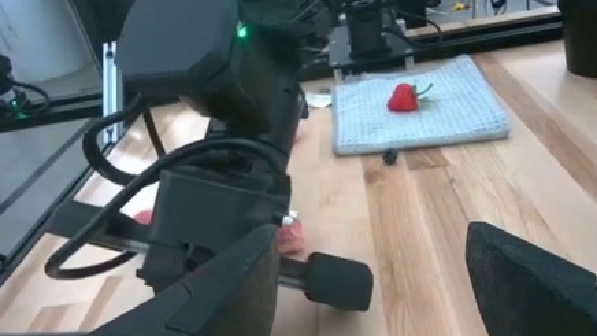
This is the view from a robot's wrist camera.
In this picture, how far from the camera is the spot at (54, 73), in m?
~3.730 metres

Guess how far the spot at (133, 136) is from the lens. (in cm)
~62.4 centimetres

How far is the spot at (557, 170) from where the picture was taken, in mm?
~373 millimetres

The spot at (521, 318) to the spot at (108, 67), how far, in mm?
~670 millimetres

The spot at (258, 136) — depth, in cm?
~25.5 centimetres

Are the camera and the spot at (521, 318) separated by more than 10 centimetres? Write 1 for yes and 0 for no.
0

